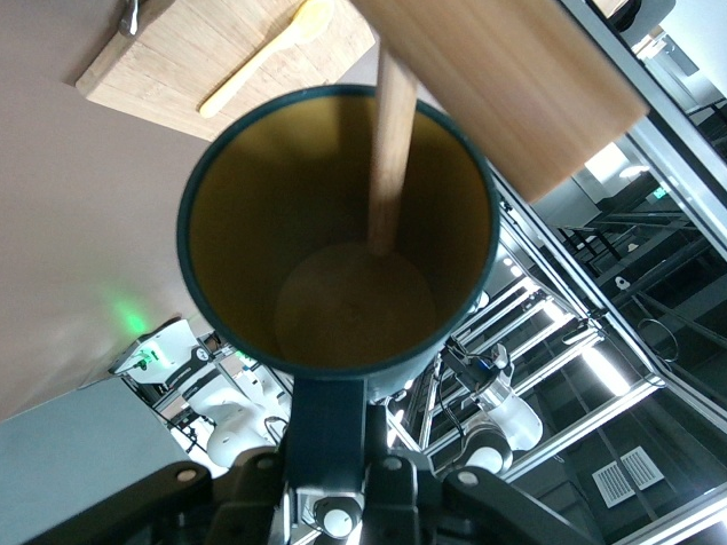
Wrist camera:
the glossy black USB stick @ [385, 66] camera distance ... Not in view.
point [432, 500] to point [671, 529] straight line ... 145.9cm.
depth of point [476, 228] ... 12.5cm.
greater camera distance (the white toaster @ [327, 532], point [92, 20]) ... No white toaster visible.
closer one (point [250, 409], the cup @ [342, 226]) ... The cup @ [342, 226].
